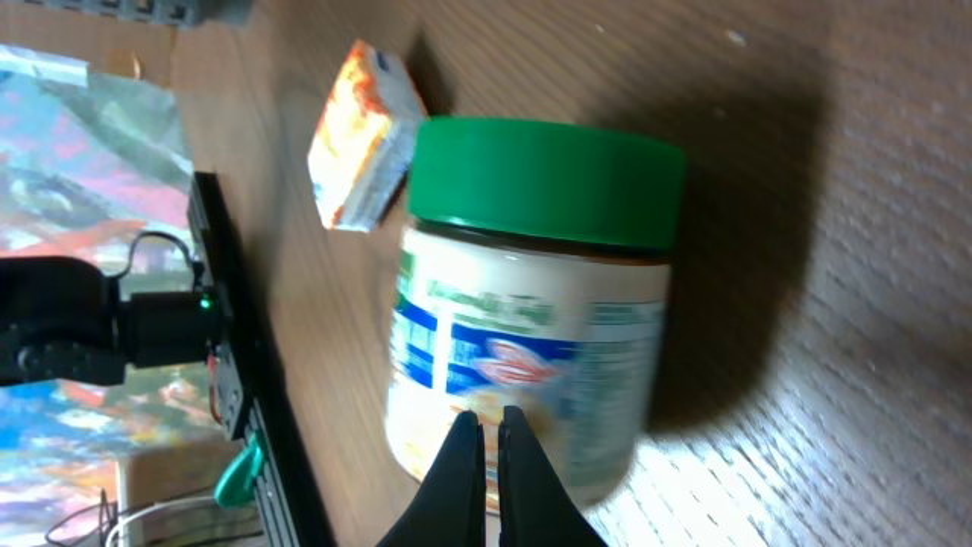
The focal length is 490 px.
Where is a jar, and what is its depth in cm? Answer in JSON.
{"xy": [538, 237], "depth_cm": 10.0}
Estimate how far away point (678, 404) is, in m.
0.133
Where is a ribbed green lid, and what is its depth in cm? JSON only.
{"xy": [555, 181], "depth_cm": 9.6}
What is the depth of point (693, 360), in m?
0.130
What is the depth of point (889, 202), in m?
0.098
